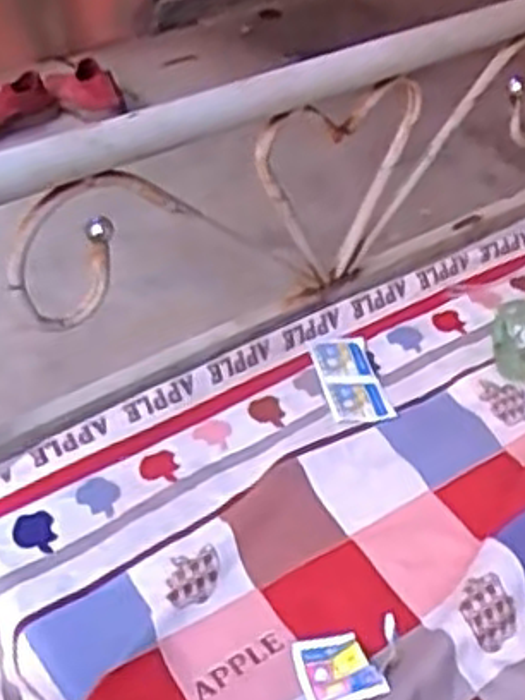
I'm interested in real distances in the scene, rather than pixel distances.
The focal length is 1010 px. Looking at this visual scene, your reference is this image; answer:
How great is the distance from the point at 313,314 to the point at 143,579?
28.0cm

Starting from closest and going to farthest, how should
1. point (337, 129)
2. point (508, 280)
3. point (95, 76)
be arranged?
point (337, 129)
point (508, 280)
point (95, 76)

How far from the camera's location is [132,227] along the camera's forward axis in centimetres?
151.1

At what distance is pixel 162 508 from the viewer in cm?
67.5

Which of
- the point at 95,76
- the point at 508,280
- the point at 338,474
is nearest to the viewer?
the point at 338,474

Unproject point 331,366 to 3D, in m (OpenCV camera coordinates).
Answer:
(0.054, 0.013, 0.786)

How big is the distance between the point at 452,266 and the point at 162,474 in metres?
0.339

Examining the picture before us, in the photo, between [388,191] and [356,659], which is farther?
[388,191]

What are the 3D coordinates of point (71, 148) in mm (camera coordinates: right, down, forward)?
(-120, -126, 632)

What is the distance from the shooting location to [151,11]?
2.127 meters

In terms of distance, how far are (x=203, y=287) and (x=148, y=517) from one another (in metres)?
0.877

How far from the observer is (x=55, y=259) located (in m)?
0.672

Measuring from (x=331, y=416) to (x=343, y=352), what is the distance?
0.074m

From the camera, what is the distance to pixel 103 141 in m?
0.639

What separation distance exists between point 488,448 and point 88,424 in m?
0.287

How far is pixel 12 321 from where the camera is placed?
134.9cm

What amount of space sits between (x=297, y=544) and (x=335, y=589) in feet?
0.143

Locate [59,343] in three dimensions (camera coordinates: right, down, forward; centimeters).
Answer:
(-27.6, -0.8, 137.5)

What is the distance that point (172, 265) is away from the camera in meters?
1.520

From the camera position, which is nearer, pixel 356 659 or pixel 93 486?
pixel 356 659

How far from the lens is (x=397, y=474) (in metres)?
0.713

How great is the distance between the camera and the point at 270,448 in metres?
0.722

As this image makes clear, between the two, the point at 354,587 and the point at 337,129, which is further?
the point at 337,129
